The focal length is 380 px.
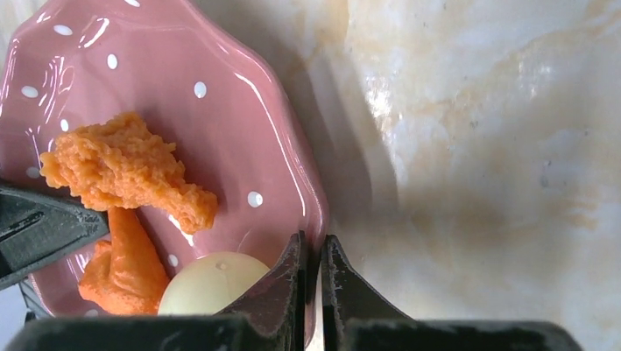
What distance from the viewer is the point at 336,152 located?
0.485 feet

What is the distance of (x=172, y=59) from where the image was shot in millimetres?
165

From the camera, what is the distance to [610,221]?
9.4 centimetres

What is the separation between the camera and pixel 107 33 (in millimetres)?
177

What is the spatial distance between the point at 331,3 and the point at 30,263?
20.1 cm

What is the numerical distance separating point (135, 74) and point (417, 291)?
6.06 inches

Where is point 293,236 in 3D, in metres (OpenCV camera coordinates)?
(-0.006, 0.023, 0.140)

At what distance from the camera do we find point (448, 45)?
111 mm

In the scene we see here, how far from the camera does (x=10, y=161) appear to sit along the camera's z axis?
0.205m

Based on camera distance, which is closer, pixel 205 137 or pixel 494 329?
pixel 494 329

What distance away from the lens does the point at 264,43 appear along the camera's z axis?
0.516 feet

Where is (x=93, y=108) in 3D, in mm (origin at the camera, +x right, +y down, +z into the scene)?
(-107, -33, 192)

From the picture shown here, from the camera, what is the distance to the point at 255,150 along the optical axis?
0.508 feet

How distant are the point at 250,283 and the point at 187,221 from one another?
0.142 ft

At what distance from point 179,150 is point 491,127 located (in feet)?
0.430

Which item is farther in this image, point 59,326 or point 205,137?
point 205,137

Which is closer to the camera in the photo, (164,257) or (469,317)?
(469,317)
